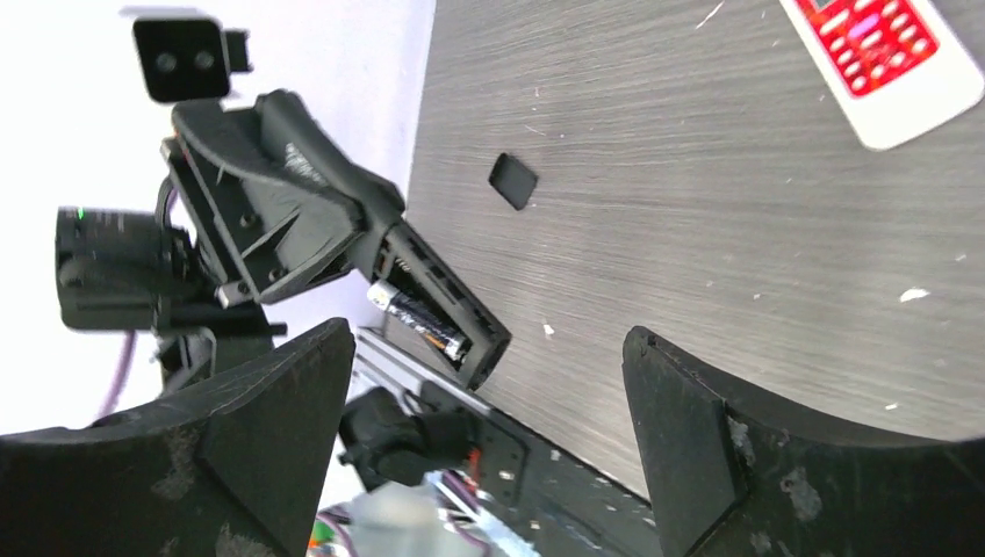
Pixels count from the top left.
After img = np.flipud(img), which side of the black remote located at (447, 296) is the white remote located at (883, 58) on, left or right? Return JSON.
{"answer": "right"}
A curtain drawn across the picture starting from the left side would cover which first, the white remote located at (883, 58) or the black remote located at (447, 296)? Return JSON.
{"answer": "the black remote"}
In a top-to-bottom list of what's in the photo, would the white remote located at (883, 58) be placed ahead of the black remote located at (447, 296)? Return JSON.
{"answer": "yes"}
